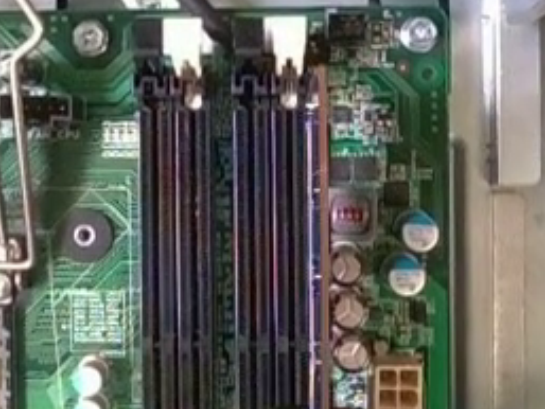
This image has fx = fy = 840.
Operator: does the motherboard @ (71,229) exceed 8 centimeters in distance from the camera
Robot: Yes
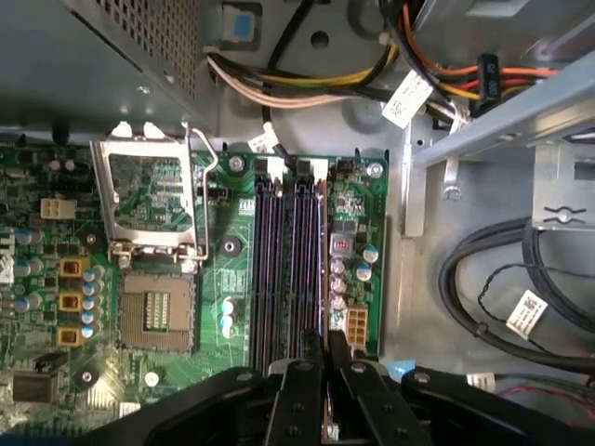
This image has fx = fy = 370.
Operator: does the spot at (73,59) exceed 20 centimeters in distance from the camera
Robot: No
